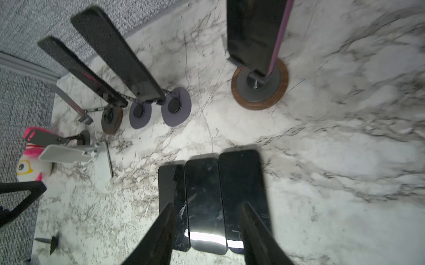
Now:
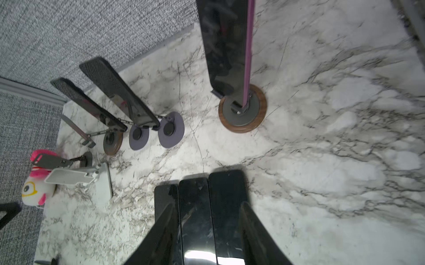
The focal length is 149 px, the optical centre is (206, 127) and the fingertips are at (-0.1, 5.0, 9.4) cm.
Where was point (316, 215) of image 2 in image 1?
[341, 199]
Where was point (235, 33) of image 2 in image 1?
out of view
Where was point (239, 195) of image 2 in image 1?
[252, 176]
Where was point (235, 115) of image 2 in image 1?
[251, 90]
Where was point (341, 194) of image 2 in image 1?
[372, 177]
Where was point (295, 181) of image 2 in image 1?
[318, 162]
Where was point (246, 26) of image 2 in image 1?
out of view
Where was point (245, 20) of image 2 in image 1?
out of view
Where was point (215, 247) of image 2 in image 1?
[225, 229]
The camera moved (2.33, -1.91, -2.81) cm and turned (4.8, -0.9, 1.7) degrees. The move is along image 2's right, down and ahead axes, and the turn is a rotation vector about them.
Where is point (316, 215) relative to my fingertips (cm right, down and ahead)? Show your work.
In image 1: (341, 199)
Lens distortion: small
With the camera's turn undone = (341, 199) rotated by (-4.8, 0.9, -1.7) degrees = (354, 212)
Shift in x = 354 − 316 = 38 px
Pixels from centre = 354 − 206 = 148 px
Depth = (focal length × move right − pixels from centre × move ahead) ÷ shift = (149 × 2.33 − 148 × (-2.81)) ÷ 38 = (347.17 − (-415.88)) ÷ 38 = 763.05 ÷ 38 = 20.1 cm
Right of the camera ≈ 15.0 cm
Down from the camera ≈ 11.3 cm
From the fingertips = (right, down, depth) − fingertips = (15.0, 11.3, 20.1) − (-0.1, 5.0, 9.4) = (15.1, 6.3, 10.7) cm
Between the fingers? no
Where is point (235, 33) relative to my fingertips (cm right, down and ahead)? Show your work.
In image 1: out of view, so can't triangulate
Estimated depth ≈ 13.9 cm
Right of the camera ≈ 2.8 cm
Down from the camera ≈ -8.2 cm
From the fingertips = (right, down, depth) − fingertips = (2.8, -8.2, 13.9) − (-0.1, 5.0, 9.4) = (2.9, -13.2, 4.5) cm
Between the fingers? no
